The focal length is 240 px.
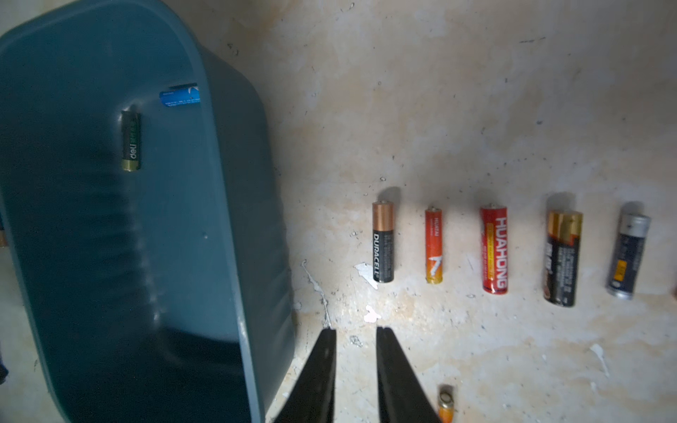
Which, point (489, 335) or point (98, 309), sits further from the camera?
point (98, 309)

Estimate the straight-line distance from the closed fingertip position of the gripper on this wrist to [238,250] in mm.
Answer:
66

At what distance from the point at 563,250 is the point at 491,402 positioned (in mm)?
107

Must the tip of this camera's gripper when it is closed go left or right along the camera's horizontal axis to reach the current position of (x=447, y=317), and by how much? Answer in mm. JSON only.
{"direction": "right", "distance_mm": 63}

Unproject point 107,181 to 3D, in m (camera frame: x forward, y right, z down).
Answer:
(0.194, -0.195, -0.020)

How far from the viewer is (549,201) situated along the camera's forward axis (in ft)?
0.446

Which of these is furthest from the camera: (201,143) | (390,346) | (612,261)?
(201,143)

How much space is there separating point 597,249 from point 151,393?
31.6cm

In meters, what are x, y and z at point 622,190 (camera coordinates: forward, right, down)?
(0.128, 0.150, -0.009)

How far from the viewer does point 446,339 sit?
15.9cm

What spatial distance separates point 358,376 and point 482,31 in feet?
0.740

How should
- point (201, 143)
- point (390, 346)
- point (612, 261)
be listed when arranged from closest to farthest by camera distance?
point (390, 346)
point (612, 261)
point (201, 143)

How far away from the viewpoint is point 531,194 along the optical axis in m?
0.138

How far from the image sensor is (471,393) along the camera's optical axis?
16.0 cm

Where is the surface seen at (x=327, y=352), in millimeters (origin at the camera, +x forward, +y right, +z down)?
(77, -5, 44)

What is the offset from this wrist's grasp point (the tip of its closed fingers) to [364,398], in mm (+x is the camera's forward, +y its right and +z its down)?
(85, 10, 83)

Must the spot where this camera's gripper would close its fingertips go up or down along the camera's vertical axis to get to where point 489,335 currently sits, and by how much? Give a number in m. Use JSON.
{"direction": "down", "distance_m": 0.025}

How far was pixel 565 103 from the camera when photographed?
0.128m

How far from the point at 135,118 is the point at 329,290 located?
0.643 feet

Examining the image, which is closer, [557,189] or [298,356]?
[557,189]

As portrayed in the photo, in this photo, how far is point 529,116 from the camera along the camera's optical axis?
0.133 m

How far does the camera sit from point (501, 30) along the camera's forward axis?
0.131m

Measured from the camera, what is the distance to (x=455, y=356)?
16.0 centimetres

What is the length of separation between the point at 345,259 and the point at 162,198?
0.518 feet

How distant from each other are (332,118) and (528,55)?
0.114 metres

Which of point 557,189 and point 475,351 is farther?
point 475,351

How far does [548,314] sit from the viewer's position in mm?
144
